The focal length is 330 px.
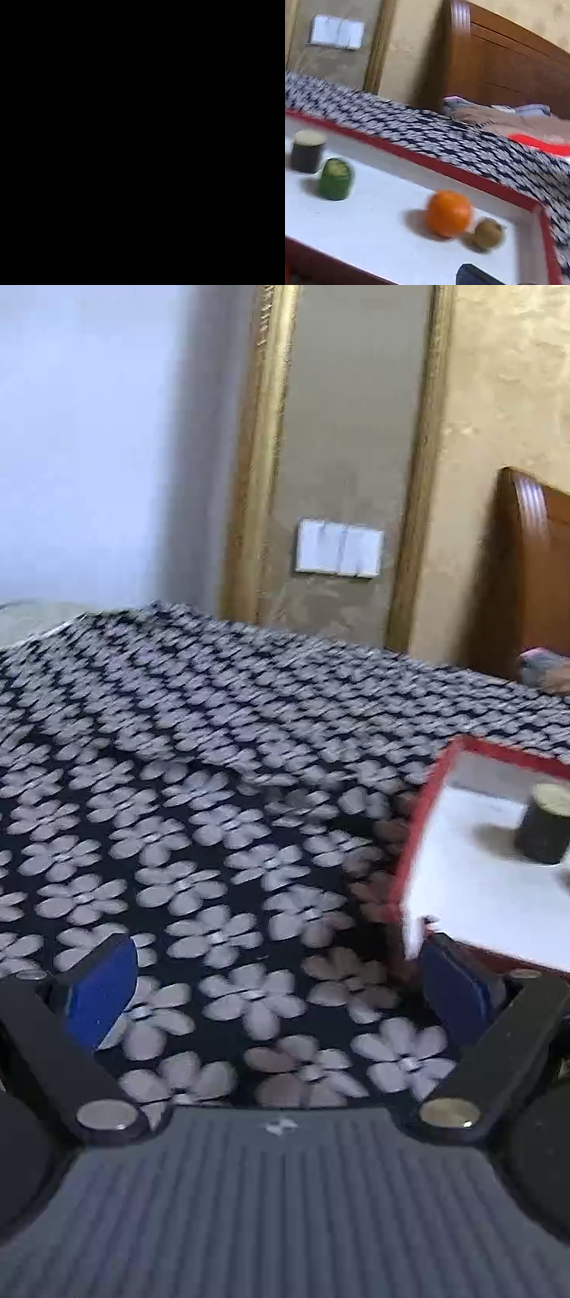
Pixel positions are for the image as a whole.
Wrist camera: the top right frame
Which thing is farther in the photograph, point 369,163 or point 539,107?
point 539,107

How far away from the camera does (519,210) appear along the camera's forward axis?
1.146 feet

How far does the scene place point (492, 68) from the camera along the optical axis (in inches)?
55.92

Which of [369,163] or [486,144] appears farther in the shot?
[486,144]

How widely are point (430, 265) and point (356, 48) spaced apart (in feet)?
3.21

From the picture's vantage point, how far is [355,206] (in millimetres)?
291

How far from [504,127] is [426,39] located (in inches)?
18.34

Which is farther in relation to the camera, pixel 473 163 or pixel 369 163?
pixel 473 163

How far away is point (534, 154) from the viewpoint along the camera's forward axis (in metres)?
0.65

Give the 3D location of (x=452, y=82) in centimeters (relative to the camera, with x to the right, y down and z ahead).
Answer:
(10.2, -22.9, 128.0)

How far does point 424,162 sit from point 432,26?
105.4 centimetres

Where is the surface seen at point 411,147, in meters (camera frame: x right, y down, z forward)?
(-0.023, 0.007, 0.485)

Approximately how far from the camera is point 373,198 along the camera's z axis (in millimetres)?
310

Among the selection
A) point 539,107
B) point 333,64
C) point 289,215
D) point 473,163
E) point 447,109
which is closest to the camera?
point 289,215

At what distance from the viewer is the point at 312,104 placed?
539mm

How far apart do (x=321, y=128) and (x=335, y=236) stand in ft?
0.52

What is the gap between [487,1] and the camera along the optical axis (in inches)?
55.56

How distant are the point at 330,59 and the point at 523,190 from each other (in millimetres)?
828

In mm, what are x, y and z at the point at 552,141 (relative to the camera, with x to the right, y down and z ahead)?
(506, -15, 1290)

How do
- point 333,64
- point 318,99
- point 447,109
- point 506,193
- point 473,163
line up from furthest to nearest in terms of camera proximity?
point 447,109
point 333,64
point 318,99
point 473,163
point 506,193

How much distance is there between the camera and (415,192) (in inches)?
13.62

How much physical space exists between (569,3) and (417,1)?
3.588 ft

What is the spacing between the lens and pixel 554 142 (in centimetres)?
130.3
